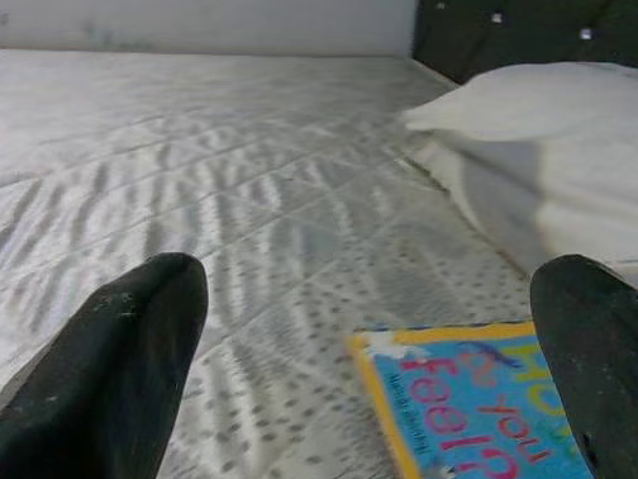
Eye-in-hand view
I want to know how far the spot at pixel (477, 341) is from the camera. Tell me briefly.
The camera sees the spot at pixel (477, 341) at a depth of 402 mm.
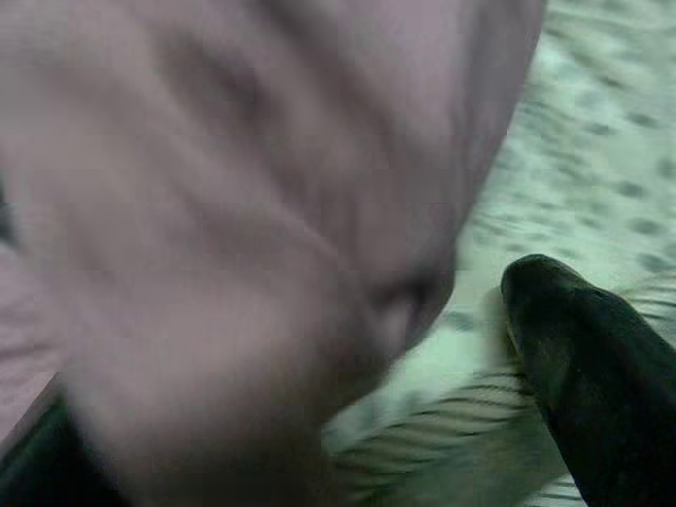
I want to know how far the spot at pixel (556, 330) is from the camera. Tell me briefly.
The camera sees the spot at pixel (556, 330) at a depth of 80 mm.
